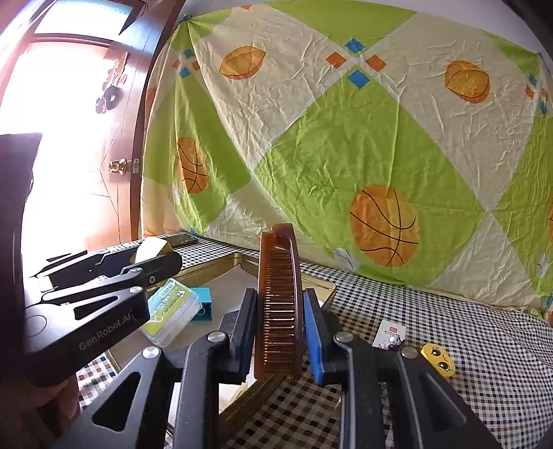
The distance between the lens and the surface at 379,368 is 6.0 cm.
The 3D distance between the surface at 379,368 and the surface at 151,246 comes to 16.8 cm.
Comparing how far the surface at 284,271 and the surface at 432,209 are from the camera, the farther is the surface at 432,209.
The surface at 203,267 appears at a camera distance of 33.1 cm.
